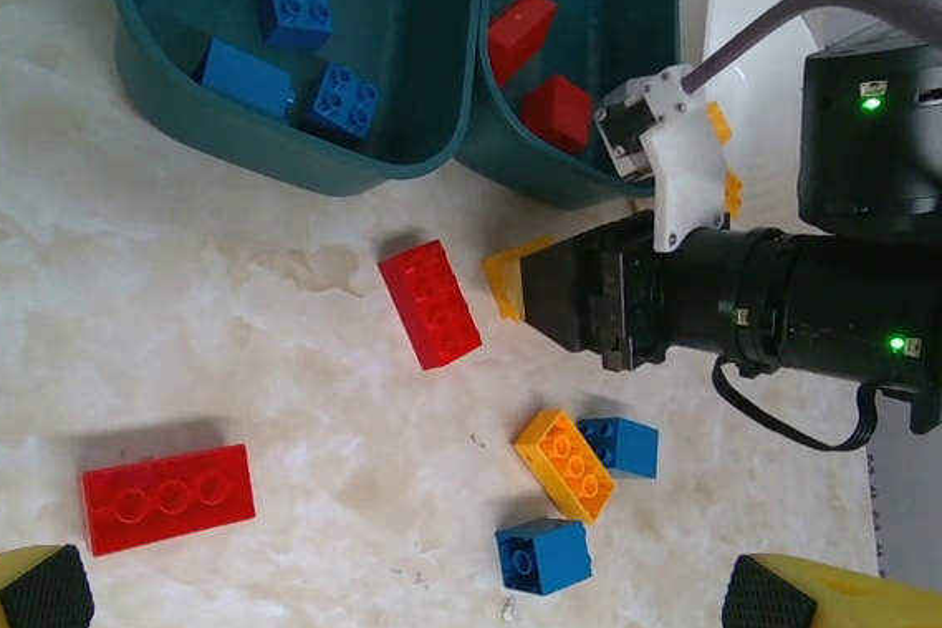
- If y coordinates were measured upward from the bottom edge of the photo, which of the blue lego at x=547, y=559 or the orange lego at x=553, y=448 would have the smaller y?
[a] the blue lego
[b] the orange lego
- [a] the blue lego
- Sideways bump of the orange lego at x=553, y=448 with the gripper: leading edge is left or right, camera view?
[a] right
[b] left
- [a] right
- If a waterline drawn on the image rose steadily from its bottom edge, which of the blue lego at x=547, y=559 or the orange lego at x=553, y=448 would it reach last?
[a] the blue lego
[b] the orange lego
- [b] the orange lego
